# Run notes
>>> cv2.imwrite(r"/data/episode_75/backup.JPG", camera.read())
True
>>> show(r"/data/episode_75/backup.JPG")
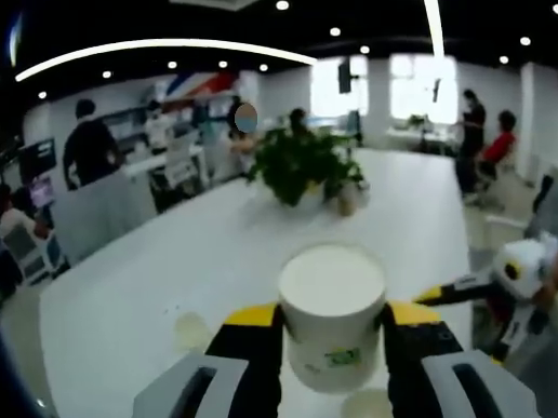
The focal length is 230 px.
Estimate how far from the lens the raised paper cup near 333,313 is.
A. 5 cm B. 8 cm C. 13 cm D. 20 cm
B. 8 cm

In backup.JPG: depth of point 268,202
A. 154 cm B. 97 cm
B. 97 cm

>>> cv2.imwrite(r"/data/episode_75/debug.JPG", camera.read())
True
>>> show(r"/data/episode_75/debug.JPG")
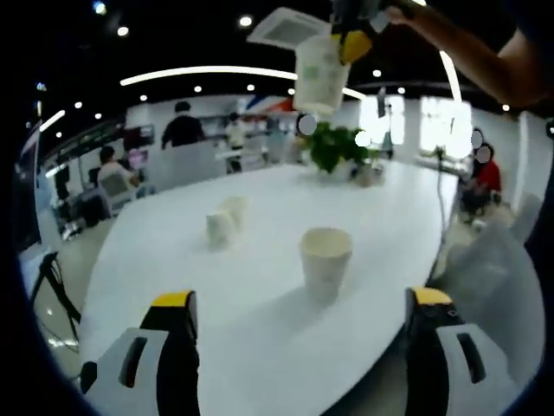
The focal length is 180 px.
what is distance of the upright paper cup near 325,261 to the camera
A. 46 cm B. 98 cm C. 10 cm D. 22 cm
D. 22 cm

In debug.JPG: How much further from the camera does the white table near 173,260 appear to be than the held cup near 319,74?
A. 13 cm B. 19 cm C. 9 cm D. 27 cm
B. 19 cm

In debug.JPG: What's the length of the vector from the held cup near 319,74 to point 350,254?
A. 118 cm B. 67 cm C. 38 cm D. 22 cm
D. 22 cm

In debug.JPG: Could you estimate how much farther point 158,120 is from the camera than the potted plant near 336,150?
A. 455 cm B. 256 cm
B. 256 cm

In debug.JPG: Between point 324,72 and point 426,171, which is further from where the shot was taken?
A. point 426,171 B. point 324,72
A. point 426,171

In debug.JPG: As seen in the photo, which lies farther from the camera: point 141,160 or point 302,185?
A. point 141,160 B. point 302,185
A. point 141,160

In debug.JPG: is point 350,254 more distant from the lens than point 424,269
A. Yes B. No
B. No

